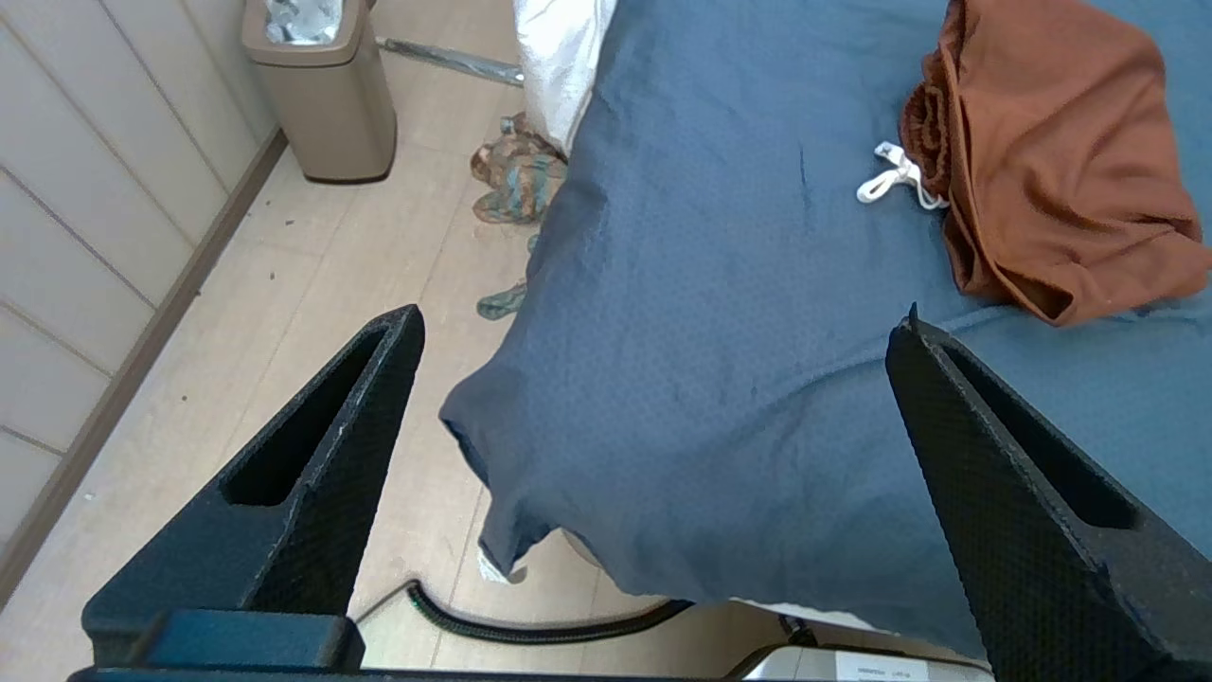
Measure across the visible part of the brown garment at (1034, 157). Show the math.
True size ~ 19.1 cm
Opposite edges: (924, 185), (1170, 123)
Size in pixels = sqrt((1170 - 924)**2 + (185 - 123)**2) = 254 px
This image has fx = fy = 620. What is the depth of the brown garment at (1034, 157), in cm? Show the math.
Depth = focal length * true size / size in pixels = 620 * 19.1 / 254 = 46.6 cm
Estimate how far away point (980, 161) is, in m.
0.45
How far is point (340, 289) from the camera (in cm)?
99.3
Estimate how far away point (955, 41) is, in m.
0.47
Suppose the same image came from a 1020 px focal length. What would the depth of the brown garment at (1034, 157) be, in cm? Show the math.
Depth = focal length * true size / size in pixels = 1020 * 19.1 / 254 = 76.7 cm
